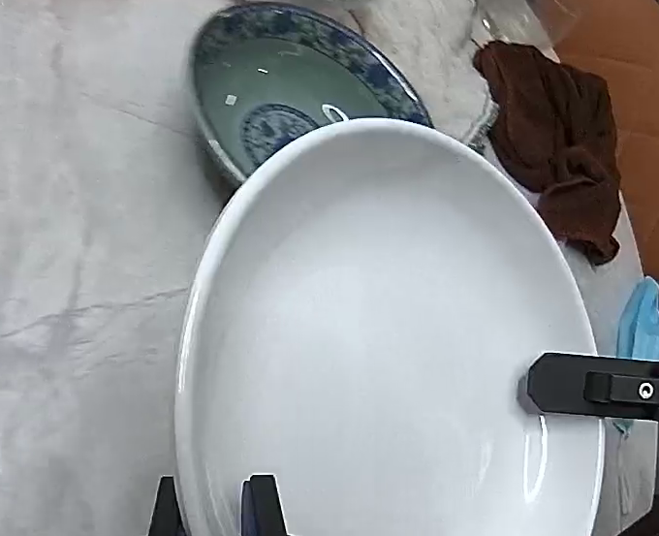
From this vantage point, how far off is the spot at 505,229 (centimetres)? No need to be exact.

17 centimetres

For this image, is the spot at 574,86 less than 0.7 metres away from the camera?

yep

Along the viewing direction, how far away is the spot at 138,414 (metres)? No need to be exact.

0.24 metres

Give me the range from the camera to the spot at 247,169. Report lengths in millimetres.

309 millimetres

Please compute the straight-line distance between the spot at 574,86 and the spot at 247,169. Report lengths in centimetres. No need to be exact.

33 centimetres

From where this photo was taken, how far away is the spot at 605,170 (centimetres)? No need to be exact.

47 centimetres

